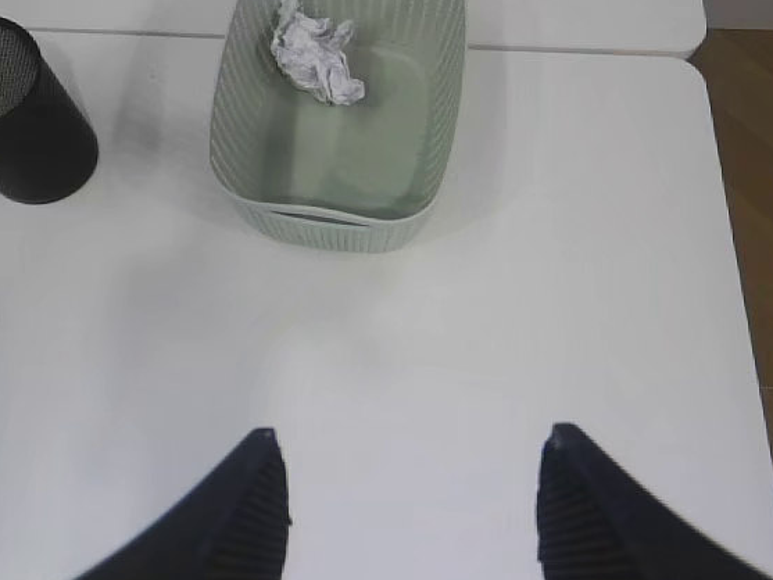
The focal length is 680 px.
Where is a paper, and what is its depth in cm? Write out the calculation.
Location: (307, 45)
Endpoints: (303, 89), (333, 27)
Apparent span = sqrt((333 - 303)**2 + (89 - 27)**2) = 69 px
True span ~ 5.4 cm
Depth = focal length * true span / apparent span = 680 * 5.4 / 69 = 53.2 cm
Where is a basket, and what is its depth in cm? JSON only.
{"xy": [319, 175], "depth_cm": 52.0}
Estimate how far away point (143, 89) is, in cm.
53.1
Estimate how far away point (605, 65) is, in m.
0.569
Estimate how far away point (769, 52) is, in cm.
139.8
